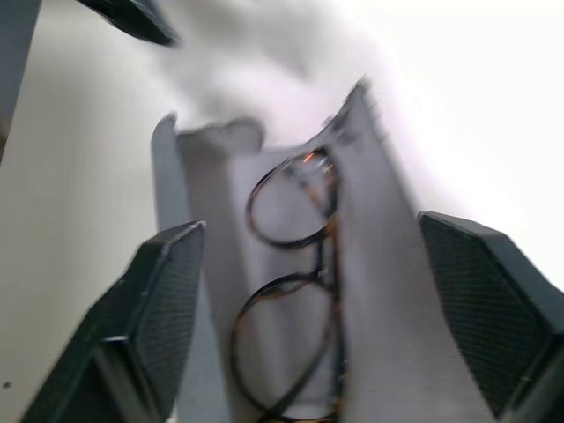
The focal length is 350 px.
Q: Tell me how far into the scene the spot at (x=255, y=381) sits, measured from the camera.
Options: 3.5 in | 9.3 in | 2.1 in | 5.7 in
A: 5.7 in
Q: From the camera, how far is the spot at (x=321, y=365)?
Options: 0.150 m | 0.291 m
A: 0.150 m
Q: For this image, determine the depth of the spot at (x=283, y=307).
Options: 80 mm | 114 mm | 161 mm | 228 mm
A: 161 mm
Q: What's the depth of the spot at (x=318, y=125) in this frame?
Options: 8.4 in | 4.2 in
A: 8.4 in
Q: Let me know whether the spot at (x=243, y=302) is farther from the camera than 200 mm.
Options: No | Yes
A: No
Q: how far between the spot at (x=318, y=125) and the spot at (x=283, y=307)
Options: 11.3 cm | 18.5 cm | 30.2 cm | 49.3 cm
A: 11.3 cm
